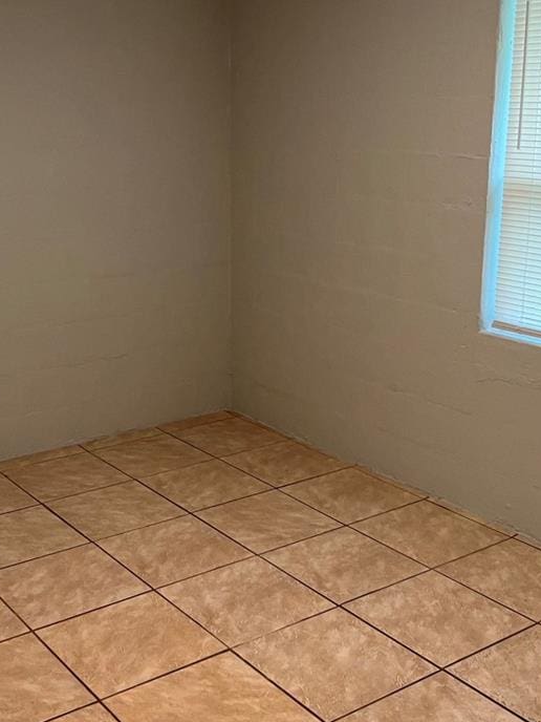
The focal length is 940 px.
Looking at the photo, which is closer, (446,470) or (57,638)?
(57,638)

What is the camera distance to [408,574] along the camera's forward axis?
10.8 ft

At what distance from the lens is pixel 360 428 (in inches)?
166

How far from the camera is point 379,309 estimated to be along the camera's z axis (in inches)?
157

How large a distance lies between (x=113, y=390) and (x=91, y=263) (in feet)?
2.09

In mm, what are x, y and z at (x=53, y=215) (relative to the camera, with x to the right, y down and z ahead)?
(-967, -648, 4113)

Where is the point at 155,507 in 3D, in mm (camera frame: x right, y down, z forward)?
(-465, 590, 3783)

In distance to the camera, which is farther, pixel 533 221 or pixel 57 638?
pixel 533 221

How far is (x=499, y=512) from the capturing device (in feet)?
12.0

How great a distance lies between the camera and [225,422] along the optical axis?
4.78m

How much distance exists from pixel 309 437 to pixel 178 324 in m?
0.86

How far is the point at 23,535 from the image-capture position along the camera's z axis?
351cm

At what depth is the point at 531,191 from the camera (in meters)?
3.37

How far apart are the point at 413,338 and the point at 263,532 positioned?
1004 millimetres

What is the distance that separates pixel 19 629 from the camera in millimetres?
2896

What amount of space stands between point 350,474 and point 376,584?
96 centimetres

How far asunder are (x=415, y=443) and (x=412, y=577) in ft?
2.62

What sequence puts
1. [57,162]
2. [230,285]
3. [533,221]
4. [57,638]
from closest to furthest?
[57,638]
[533,221]
[57,162]
[230,285]

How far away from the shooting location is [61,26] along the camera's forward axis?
396 cm

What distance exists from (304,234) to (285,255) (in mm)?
176

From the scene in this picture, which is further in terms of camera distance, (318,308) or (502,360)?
(318,308)

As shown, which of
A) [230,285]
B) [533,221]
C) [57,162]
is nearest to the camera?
[533,221]

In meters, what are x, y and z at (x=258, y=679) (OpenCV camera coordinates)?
(-0.04, 0.90, 2.68)
